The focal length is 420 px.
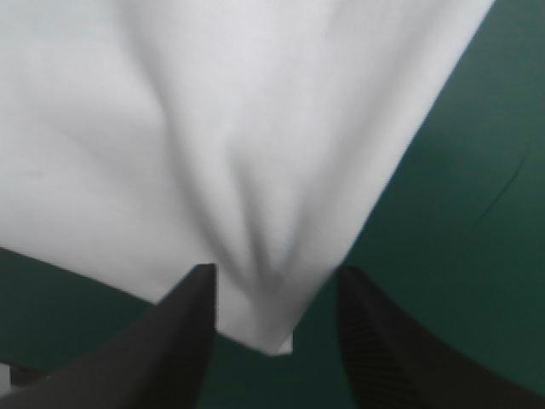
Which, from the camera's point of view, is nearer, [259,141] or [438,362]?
[438,362]

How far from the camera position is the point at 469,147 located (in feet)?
0.482

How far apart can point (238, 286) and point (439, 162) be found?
8.9 cm

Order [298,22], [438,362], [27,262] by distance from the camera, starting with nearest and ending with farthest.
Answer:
[438,362]
[298,22]
[27,262]

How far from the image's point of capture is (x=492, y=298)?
16.6 cm

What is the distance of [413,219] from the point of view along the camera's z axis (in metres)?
0.158

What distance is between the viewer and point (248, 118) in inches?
5.77

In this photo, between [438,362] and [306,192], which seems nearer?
[438,362]

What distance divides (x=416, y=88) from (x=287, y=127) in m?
0.044

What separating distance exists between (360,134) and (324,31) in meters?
0.035

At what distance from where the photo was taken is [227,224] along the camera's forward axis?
0.513 ft

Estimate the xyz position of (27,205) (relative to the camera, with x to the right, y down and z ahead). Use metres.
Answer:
(-0.094, 0.008, 0.164)

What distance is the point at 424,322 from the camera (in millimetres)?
173

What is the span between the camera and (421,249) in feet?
0.532

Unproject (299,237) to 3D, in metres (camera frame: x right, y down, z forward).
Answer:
(0.010, 0.019, 0.156)

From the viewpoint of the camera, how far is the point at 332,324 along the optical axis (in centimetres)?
17.6

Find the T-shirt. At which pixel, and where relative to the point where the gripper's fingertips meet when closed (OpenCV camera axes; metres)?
[213,128], offset (-0.022, -0.052, 0.025)

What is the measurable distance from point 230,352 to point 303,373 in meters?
0.034
